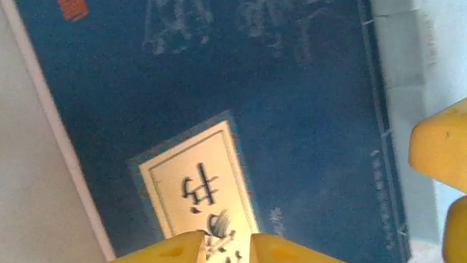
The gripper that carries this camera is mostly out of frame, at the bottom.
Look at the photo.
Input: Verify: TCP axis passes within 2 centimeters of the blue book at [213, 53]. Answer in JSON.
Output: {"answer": false}
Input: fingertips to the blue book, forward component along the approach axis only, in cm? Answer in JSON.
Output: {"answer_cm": 3.4}
